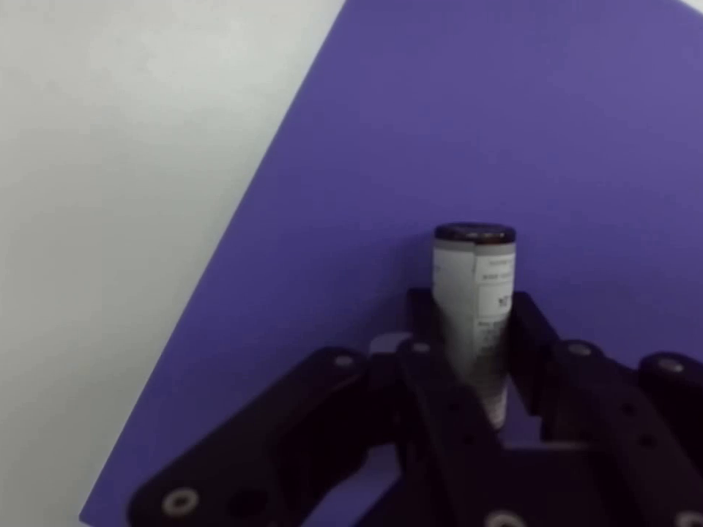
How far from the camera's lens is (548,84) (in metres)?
0.162

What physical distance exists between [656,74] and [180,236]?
16.0 cm

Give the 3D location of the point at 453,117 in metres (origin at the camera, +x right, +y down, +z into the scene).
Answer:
(0.032, -0.046, 0.167)

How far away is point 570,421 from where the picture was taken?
0.356 feet

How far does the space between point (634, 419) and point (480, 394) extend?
64 millimetres

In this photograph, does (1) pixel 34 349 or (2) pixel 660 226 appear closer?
(2) pixel 660 226

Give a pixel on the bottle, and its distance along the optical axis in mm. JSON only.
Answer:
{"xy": [477, 282], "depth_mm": 148}

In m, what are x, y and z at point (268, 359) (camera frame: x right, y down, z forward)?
(-0.029, 0.033, 0.189)

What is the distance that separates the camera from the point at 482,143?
167mm

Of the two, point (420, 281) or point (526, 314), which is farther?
point (420, 281)

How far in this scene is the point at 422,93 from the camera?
16.7 centimetres

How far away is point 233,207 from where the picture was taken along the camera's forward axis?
0.182m

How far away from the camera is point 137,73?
0.581 ft

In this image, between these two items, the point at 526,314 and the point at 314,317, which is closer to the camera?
the point at 526,314

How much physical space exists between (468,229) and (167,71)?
109 mm

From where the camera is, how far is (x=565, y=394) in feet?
0.367

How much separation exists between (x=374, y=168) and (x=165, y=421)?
118 mm

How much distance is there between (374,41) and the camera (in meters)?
0.166
